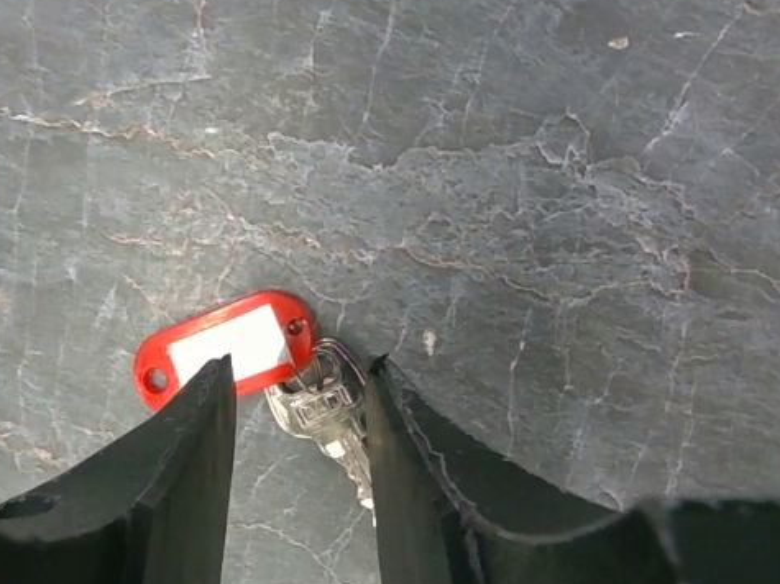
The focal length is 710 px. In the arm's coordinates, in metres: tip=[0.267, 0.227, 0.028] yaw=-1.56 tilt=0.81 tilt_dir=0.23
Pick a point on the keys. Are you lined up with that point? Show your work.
Keys: at (332, 410)
Where the gripper would land, going straight down: (318, 356)
Error right in the picture ~ 0.004 m
Error up in the picture ~ -0.014 m
Picture right, in the arm's axes = (cos(yaw), sin(yaw)) = (cos(-1.56), sin(-1.56)) = (0.011, -1.000)
Picture up, in the arm's axes = (-sin(yaw), cos(yaw)) = (1.000, 0.011)
Move = error right * picture right + error up * picture up = 0.004 * (0.011, -1.000) + (-0.014) * (1.000, 0.011) = (-0.014, -0.004) m
Target = tip + move = (0.267, 0.227) + (-0.014, -0.004) = (0.253, 0.223) m
Distance to move = sqrt((-0.014)**2 + (-0.004)**2) = 0.015 m
Lined up (within 0.02 m)? 0.015 < 0.02, so yes
